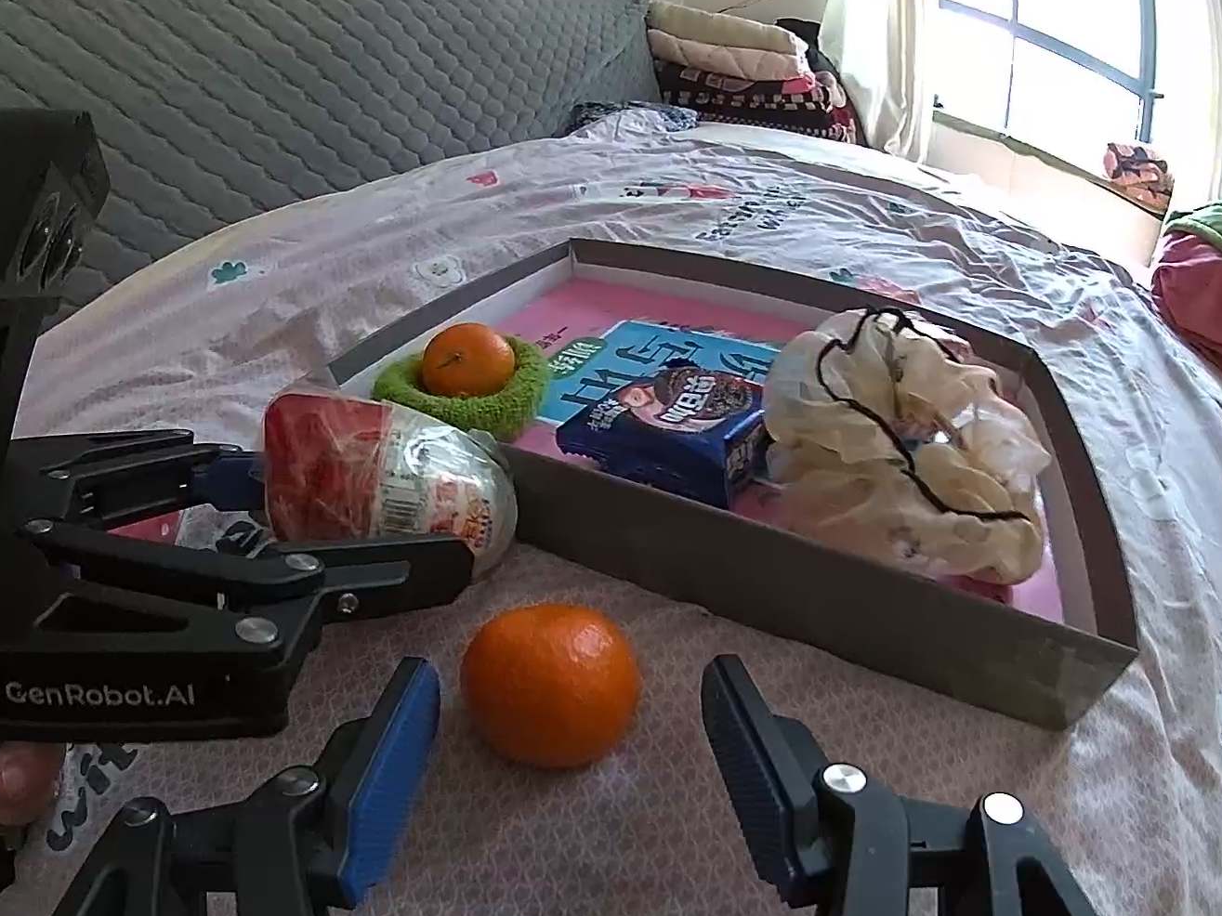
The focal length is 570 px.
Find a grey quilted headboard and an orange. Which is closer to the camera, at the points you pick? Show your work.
Grey quilted headboard: at (371, 61), depth ~ 65.6 cm
Orange: at (551, 682), depth ~ 11.4 cm
Comparison: 11.4 < 65.6
Closer to the camera: orange
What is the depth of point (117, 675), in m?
0.062
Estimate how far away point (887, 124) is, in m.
1.684
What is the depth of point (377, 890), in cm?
10.4
